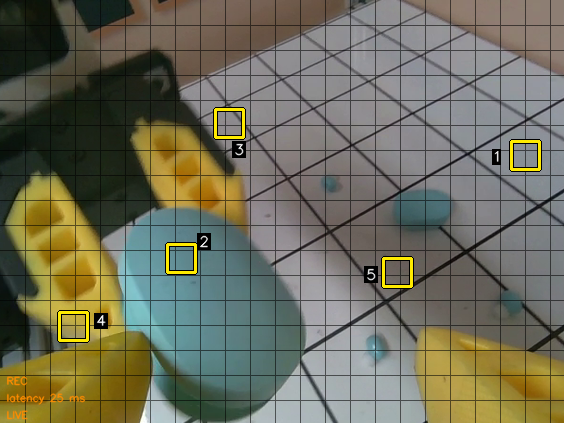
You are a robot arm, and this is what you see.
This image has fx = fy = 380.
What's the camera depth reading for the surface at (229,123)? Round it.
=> 57 cm.
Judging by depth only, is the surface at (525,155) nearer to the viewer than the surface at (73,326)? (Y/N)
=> N.
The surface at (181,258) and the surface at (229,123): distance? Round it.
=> 51 cm.
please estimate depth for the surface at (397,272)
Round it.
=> 38 cm.
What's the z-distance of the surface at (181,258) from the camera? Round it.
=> 9 cm.
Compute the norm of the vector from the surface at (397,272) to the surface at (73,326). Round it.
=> 33 cm.
